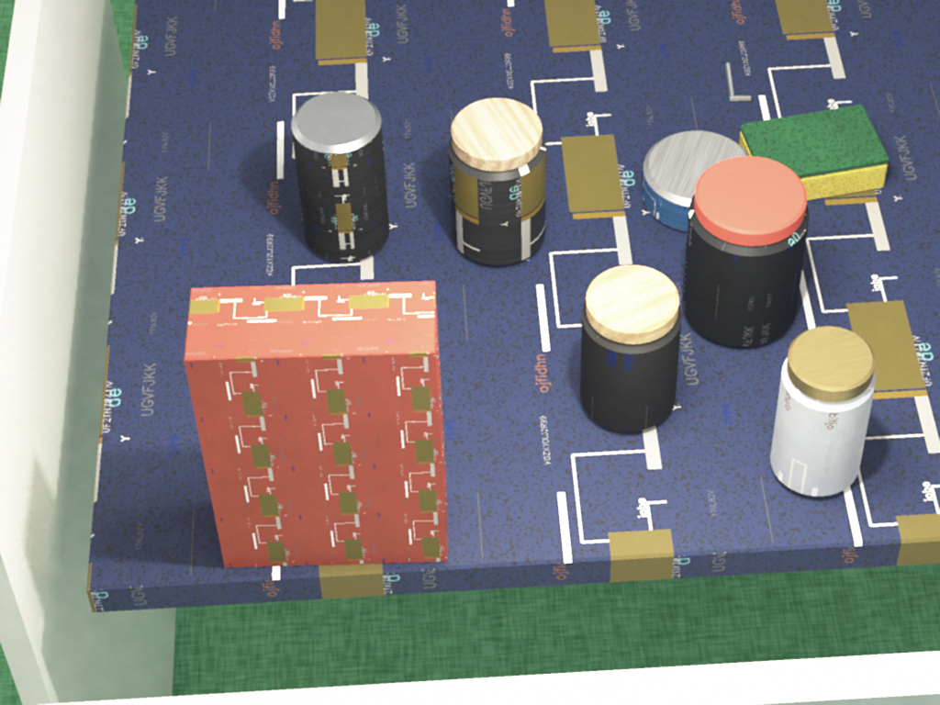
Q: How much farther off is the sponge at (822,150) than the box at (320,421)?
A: around 0.32 m
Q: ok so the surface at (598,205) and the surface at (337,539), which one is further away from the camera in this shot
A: the surface at (598,205)
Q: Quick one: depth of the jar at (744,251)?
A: around 1.44 m
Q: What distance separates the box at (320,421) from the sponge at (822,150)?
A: around 0.53 m
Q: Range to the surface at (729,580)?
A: around 2.19 m
